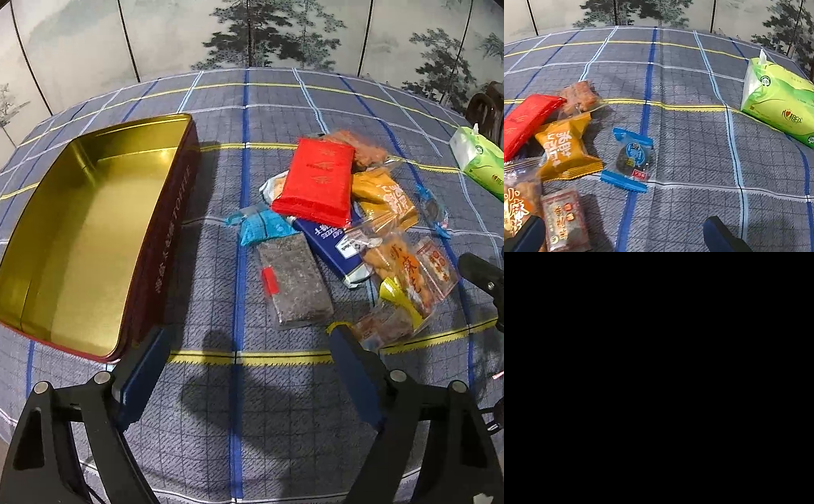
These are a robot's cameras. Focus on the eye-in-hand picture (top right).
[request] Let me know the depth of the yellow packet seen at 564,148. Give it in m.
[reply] 0.157 m
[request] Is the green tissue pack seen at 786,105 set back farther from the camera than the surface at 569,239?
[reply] yes
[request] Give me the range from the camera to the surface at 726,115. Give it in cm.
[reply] 23.1 cm
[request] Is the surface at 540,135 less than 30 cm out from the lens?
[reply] yes
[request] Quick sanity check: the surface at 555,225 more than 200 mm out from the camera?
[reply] no
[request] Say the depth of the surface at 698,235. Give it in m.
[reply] 0.138 m
